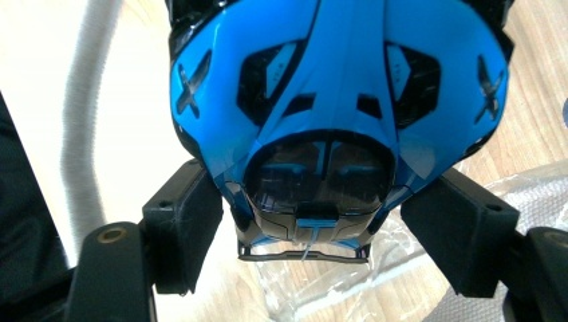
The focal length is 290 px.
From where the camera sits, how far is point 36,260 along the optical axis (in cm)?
27.1

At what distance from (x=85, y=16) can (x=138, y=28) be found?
1.90 inches

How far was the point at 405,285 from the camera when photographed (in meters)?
0.28

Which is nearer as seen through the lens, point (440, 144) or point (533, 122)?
point (440, 144)

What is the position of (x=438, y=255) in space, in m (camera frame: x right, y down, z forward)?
(0.044, 0.027, 0.082)

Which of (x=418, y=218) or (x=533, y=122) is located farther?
(x=533, y=122)

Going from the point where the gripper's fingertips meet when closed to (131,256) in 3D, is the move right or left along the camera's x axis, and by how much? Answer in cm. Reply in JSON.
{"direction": "left", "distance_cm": 3.8}

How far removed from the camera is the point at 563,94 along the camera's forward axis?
304 millimetres

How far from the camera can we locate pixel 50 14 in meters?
0.26

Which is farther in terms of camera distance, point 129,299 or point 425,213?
point 425,213

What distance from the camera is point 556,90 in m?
0.30

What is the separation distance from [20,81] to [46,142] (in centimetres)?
5.9

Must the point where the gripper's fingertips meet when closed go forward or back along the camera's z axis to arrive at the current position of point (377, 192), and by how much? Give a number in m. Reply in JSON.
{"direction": "back", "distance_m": 0.044}

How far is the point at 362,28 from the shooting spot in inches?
1.72

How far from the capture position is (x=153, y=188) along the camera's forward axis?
10.20 inches

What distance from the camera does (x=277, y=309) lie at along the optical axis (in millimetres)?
263

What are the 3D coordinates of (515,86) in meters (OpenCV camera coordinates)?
(0.240, -0.077, 0.299)

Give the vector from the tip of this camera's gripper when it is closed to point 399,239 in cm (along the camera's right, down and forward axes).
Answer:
(10.3, 6.9, 16.6)

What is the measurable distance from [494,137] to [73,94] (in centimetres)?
40.6

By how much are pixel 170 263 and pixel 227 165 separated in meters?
0.03

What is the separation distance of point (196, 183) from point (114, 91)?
0.766 ft

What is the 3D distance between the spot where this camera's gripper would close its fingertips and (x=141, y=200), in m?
0.20

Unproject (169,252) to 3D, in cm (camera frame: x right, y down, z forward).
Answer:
(-2.7, 2.2, 7.0)

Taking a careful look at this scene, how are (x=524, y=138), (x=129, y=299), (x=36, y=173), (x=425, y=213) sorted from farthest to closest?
1. (x=524, y=138)
2. (x=36, y=173)
3. (x=425, y=213)
4. (x=129, y=299)

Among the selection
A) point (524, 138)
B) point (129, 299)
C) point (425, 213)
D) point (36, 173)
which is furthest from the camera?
point (524, 138)

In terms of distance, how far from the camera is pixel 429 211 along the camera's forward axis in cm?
8.6

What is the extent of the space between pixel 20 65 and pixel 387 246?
371 millimetres
